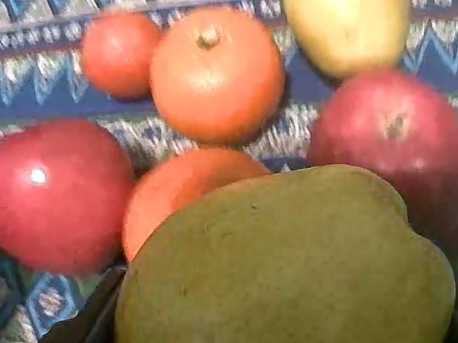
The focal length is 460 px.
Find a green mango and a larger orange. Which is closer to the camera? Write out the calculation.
Green mango: pixel (284, 315), depth: about 7.0 cm
Larger orange: pixel (218, 75), depth: about 18.9 cm
Compare the depths: 7.0 < 18.9
Answer: green mango
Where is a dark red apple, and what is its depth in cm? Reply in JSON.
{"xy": [57, 183], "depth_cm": 16.2}
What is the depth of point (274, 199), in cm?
8.4
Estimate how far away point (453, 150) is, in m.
0.16
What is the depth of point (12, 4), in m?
0.28
